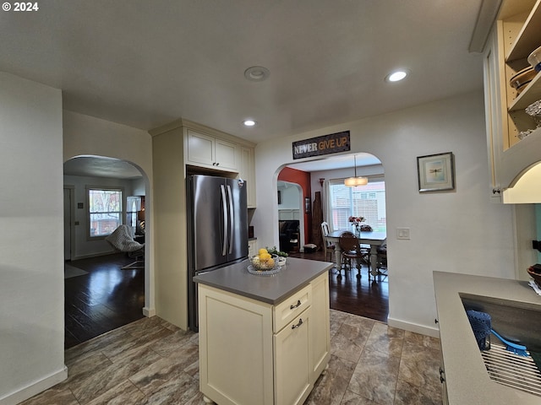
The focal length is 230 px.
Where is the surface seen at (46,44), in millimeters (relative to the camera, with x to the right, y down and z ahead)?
(-1378, -973, 1392)

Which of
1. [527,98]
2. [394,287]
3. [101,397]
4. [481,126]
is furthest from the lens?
[394,287]

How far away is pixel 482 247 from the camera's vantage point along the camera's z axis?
2.12m

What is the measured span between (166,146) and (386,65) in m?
2.49

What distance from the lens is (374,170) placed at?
6219 millimetres

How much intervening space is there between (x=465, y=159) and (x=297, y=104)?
1711mm

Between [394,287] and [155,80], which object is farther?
[394,287]

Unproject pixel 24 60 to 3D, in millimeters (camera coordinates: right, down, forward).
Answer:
(-1659, -962, 1531)

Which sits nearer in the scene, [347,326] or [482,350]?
[482,350]

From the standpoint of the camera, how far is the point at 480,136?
211 cm

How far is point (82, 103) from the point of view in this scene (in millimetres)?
2170

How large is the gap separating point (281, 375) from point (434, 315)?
1940mm

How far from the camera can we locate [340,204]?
6.85 meters

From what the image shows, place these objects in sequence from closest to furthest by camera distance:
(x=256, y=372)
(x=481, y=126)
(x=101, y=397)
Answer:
(x=256, y=372) < (x=101, y=397) < (x=481, y=126)

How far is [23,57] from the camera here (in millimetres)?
1504

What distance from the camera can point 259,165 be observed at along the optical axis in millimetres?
3670

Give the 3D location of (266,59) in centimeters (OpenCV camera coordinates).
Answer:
(-3, -101, 159)

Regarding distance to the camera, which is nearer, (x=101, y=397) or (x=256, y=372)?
(x=256, y=372)

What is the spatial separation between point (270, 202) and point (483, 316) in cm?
271

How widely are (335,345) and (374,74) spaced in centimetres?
250

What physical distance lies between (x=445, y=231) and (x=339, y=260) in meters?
2.58

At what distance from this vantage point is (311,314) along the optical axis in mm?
1674

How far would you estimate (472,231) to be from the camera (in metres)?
2.16
